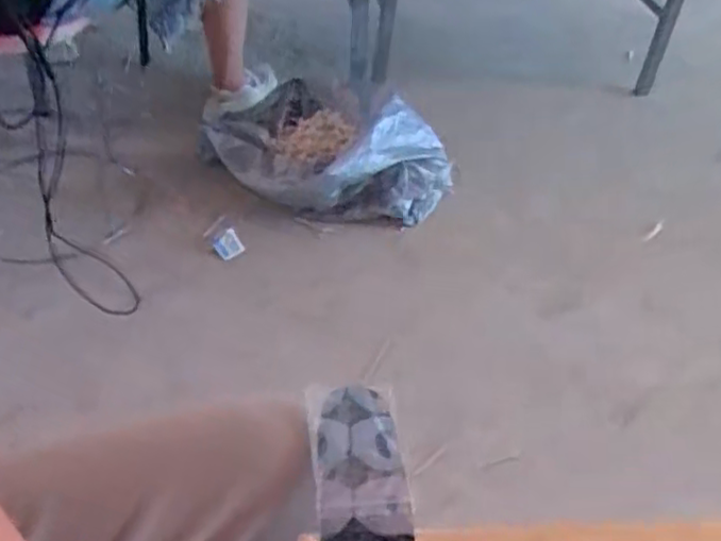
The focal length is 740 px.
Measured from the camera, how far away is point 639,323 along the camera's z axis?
132.6cm

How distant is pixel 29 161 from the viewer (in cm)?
140.0

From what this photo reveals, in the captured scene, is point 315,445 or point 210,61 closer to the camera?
point 315,445

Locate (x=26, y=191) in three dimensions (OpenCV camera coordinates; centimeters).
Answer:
(-62.3, -14.6, 135.8)

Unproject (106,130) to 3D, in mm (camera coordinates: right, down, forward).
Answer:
(-520, -288, 1495)

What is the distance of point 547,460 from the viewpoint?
1.087 m

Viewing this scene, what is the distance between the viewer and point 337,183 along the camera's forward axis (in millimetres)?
1388

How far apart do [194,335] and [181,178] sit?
0.394 m

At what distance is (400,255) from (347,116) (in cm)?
34.2

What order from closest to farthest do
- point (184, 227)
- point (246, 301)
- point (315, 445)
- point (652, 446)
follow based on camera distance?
point (315, 445)
point (652, 446)
point (246, 301)
point (184, 227)

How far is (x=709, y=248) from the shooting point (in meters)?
1.518

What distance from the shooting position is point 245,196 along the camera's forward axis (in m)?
1.473

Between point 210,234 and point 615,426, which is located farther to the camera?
point 210,234

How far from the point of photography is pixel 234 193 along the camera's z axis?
1479 mm

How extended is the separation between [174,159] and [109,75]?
0.230 metres

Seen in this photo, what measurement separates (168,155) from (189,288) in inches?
13.44

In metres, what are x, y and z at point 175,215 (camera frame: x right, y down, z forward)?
(-0.366, -0.110, 1.451)

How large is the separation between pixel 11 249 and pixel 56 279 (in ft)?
0.475

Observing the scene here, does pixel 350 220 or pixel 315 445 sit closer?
pixel 315 445

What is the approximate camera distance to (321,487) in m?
0.501

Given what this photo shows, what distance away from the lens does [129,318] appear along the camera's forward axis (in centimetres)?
124.3

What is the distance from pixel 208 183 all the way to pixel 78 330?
0.427 m

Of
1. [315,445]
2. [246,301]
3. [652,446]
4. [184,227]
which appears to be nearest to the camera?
[315,445]
